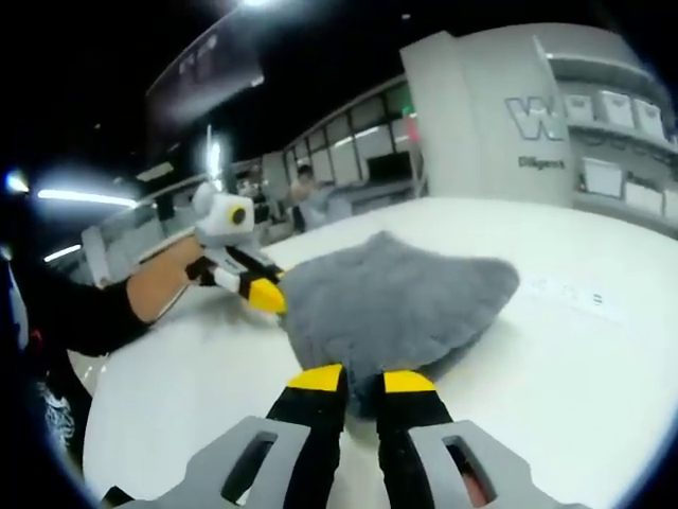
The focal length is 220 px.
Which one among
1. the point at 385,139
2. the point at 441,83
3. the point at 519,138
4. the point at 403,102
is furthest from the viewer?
the point at 385,139

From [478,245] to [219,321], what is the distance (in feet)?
1.44

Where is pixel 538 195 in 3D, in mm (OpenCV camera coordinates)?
(1845, -678, 1584)

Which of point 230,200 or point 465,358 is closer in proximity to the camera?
point 465,358

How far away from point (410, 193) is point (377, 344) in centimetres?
270.4

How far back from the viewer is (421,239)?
0.44 meters

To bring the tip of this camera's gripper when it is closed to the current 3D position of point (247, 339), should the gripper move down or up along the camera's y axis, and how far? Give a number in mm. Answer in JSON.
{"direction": "down", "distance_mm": 33}

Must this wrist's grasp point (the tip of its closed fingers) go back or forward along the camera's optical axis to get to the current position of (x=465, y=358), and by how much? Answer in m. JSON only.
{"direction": "forward", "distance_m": 0.025}

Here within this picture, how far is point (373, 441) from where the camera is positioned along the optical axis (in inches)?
4.19

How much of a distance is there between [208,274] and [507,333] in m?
0.36

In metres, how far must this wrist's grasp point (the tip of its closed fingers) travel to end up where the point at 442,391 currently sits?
0.06

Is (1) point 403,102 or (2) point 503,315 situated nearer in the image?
(2) point 503,315

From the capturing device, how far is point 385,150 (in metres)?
3.64

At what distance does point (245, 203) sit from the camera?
0.903 feet

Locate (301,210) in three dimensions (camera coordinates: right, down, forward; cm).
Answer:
(-67.9, -70.2, 284.6)

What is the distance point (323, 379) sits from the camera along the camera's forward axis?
9.3 centimetres

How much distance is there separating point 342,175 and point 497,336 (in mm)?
5047

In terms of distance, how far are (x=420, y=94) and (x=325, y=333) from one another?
2.96m

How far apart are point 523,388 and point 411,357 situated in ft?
0.32

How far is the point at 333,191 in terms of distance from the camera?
7.263 ft

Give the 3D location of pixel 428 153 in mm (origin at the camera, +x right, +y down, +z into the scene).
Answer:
(915, -1341, 2379)

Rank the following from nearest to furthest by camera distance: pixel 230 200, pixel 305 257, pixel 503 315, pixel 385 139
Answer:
pixel 503 315 < pixel 230 200 < pixel 305 257 < pixel 385 139

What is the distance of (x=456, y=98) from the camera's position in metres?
1.79

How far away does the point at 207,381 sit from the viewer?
0.17 meters

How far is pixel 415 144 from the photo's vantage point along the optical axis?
238.9 cm

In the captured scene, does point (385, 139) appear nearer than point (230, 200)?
No

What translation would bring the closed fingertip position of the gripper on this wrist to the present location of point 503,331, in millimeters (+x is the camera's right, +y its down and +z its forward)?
(126, 6, 37)
